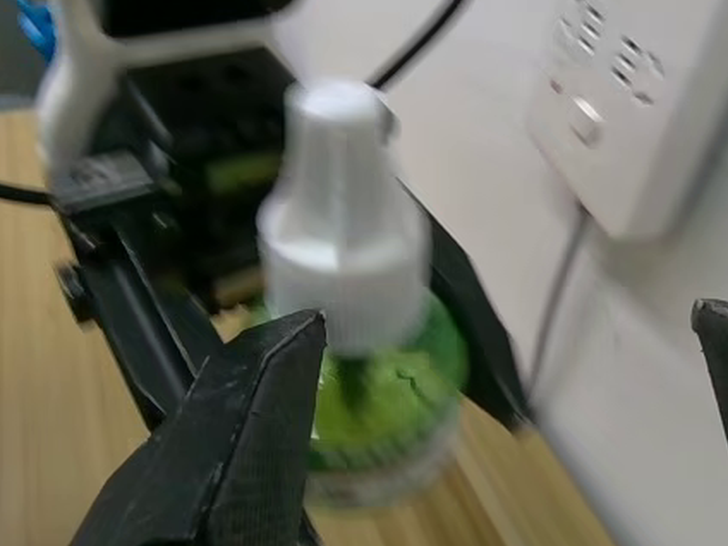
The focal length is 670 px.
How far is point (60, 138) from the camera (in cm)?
14.1
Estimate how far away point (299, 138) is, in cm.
9.8
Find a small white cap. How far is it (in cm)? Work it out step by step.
Location: (344, 234)
Edge pixels: (258, 218), (424, 218)
Size in the image = 424 − 258 = 166 px
Real size ≈ 2.8 cm
Distance from the camera = focal length × real size ÷ size in the image = 670 × 2.8 ÷ 166 = 11.3 cm
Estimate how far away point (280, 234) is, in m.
0.109
